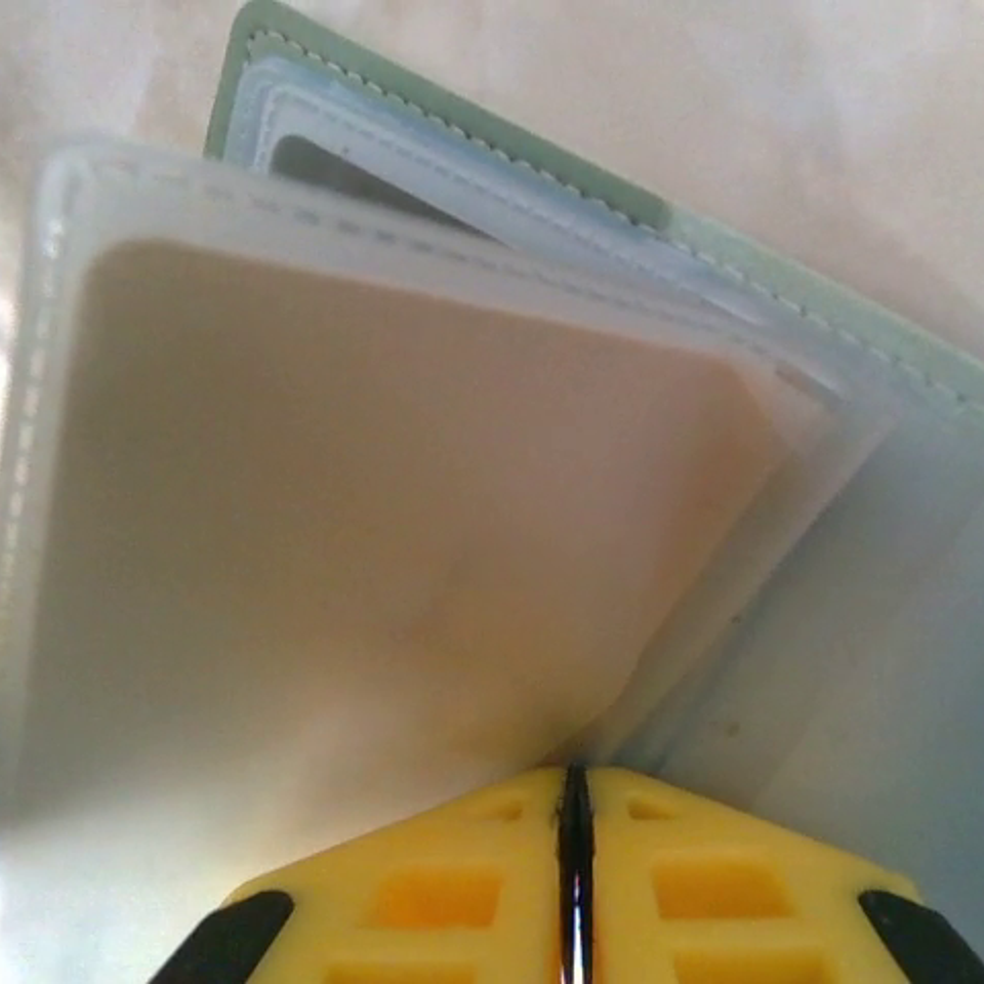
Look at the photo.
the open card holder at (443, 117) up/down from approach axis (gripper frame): 2.8 inches up
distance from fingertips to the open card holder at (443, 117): 3.1 inches
